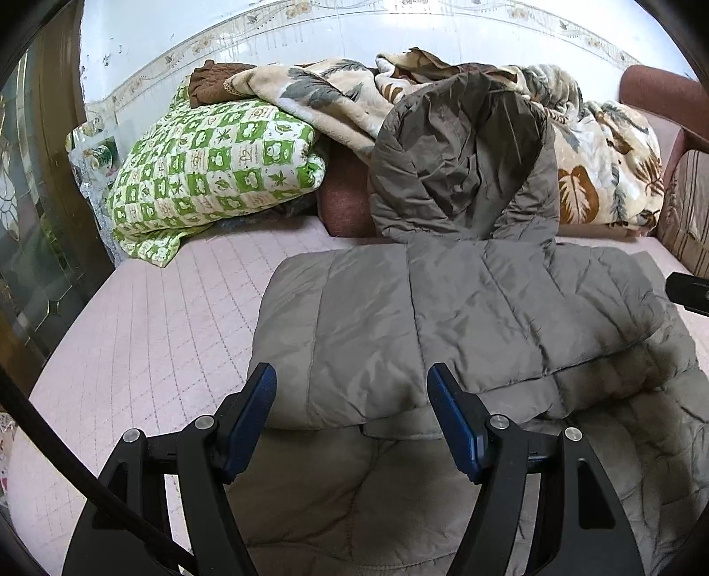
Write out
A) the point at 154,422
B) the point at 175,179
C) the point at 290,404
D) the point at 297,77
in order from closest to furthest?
the point at 290,404, the point at 154,422, the point at 297,77, the point at 175,179

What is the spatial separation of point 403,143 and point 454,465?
0.323 m

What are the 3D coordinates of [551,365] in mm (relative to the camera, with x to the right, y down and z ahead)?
(133, 47, 143)

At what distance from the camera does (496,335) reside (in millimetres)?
156

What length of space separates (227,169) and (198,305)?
20.1 cm

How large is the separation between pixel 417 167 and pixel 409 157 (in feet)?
0.068

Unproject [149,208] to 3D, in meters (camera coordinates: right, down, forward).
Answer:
(-0.377, -0.163, 0.383)

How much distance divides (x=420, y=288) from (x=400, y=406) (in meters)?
0.090

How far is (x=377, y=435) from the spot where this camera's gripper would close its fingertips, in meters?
0.059

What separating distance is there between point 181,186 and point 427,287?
417 millimetres

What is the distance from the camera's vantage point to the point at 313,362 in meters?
0.171

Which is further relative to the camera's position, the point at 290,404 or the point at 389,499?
the point at 290,404

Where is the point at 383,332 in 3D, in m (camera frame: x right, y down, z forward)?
(0.019, 0.023, 0.173)

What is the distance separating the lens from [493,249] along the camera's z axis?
0.229m

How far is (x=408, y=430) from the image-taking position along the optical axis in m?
0.149

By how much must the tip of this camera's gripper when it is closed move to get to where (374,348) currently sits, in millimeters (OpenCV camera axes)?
(13, -2, 36)

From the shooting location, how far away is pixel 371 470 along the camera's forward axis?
0.459 ft

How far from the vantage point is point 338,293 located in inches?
8.37

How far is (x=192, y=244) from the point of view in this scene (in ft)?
1.509

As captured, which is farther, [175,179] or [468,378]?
[175,179]

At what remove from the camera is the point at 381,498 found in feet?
0.404

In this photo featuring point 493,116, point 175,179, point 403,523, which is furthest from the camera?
point 175,179

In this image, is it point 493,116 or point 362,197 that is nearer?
point 493,116

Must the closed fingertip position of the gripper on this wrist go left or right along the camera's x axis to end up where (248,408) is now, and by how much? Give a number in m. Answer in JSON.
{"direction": "left", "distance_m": 0.036}

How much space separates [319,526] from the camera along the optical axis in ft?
0.365

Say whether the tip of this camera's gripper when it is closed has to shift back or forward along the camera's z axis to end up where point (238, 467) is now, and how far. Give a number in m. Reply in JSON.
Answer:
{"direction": "back", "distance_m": 0.065}

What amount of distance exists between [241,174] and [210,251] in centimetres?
16.0
